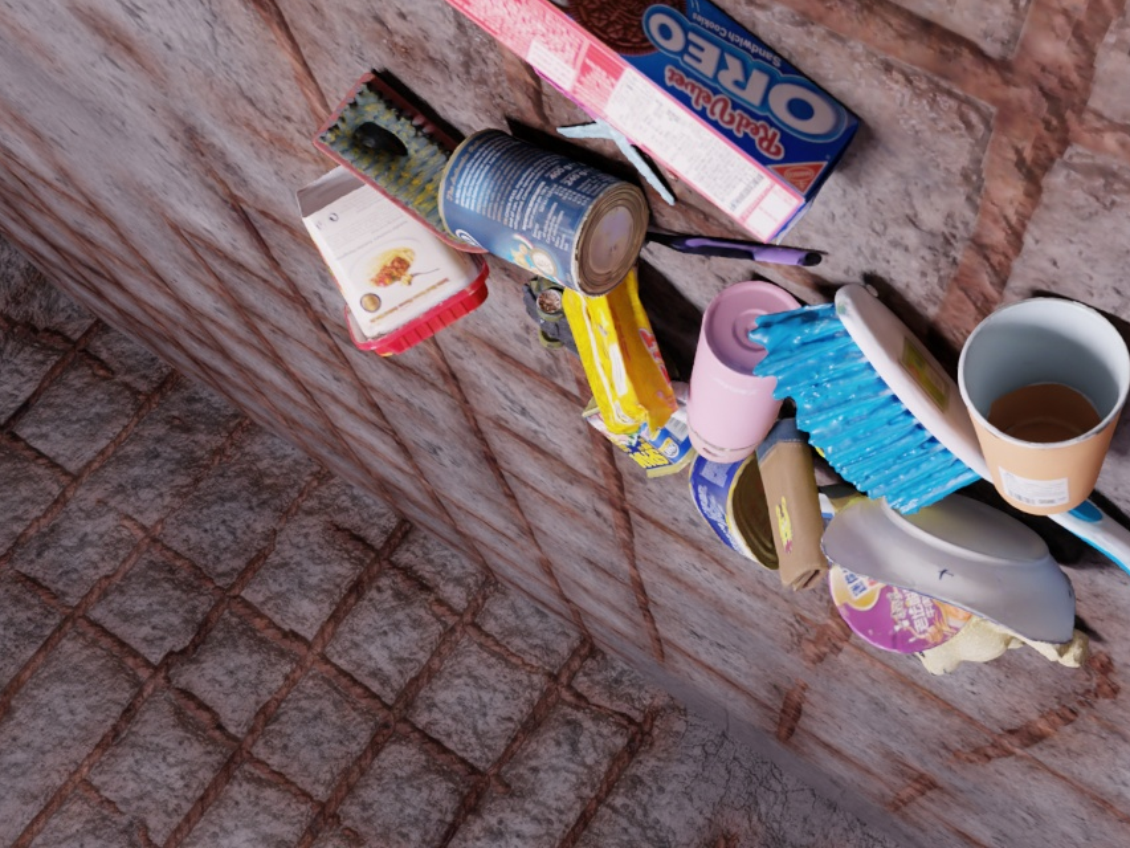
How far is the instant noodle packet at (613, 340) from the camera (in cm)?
85.0
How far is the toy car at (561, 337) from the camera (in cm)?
94.2
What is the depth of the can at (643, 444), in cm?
102.3
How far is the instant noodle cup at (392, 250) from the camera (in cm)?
93.0
